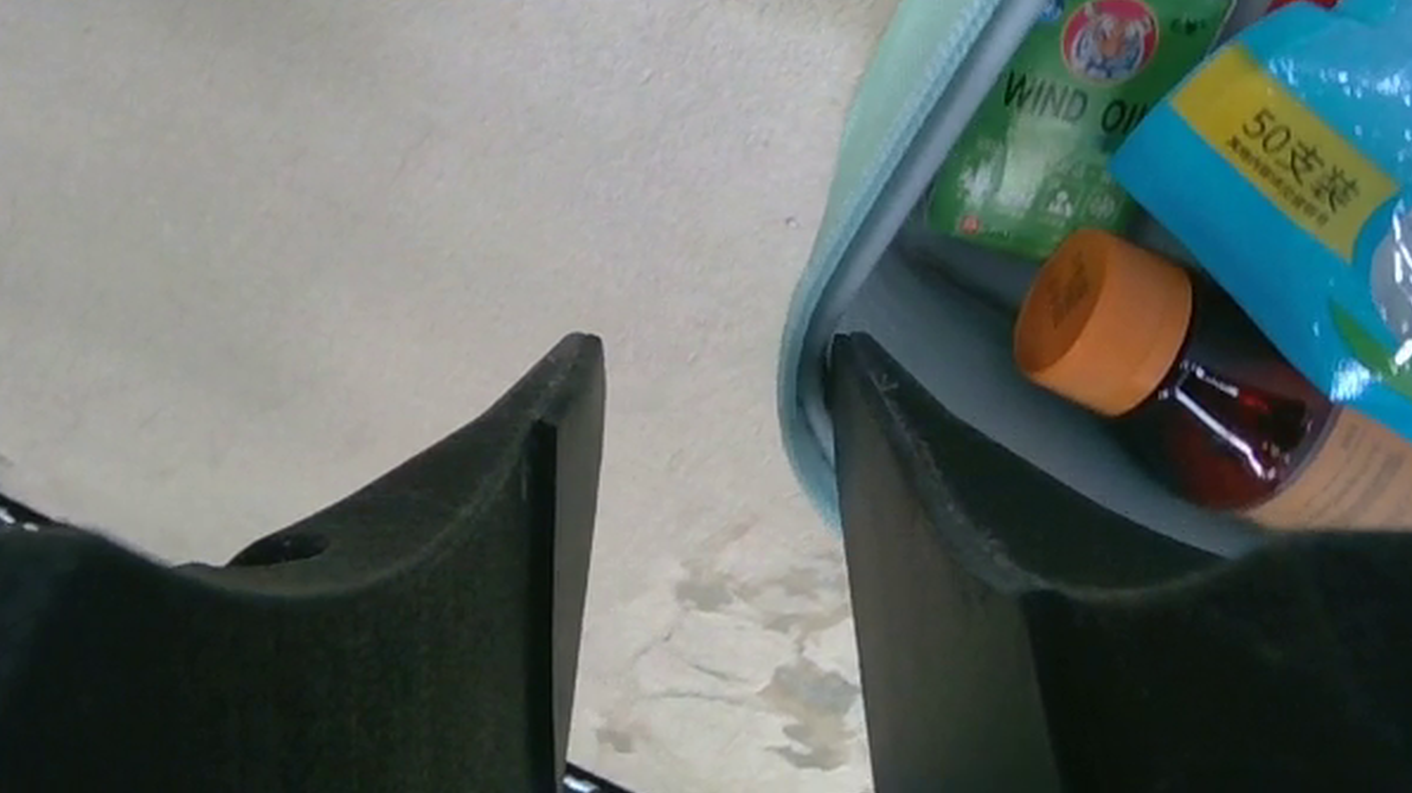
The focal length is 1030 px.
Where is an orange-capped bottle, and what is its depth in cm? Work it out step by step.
Position in the image: (1138, 342)
Edge pixels: (1208, 506), (1302, 378)
Span in pixels = sqrt((1302 - 1208)^2 + (506 - 378)^2) = 159 px
Actual span: about 2.6 cm
Depth = focal length * actual span / span in pixels = 1030 * 2.6 / 159 = 16.8 cm
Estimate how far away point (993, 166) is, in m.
0.178
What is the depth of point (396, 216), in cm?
25.1
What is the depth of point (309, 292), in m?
0.269
